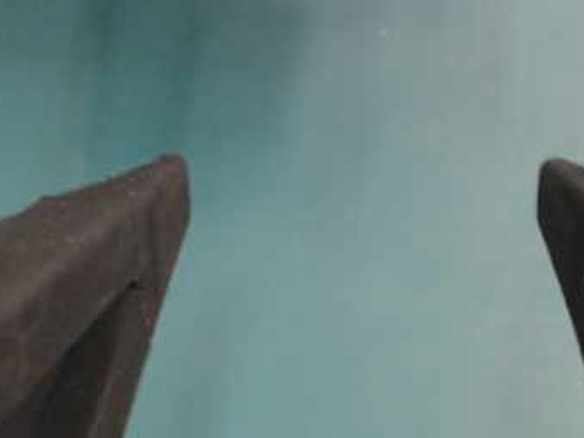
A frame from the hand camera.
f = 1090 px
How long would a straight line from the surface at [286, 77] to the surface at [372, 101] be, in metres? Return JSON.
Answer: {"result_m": 0.017}
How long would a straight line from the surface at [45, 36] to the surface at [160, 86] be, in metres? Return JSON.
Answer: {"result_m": 0.021}
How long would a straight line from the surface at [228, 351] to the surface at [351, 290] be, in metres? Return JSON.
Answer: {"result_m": 0.026}
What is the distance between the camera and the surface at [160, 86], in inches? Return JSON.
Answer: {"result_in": 7.6}
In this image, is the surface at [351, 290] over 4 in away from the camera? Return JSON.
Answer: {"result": true}
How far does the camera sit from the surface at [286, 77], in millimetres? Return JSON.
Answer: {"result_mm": 197}
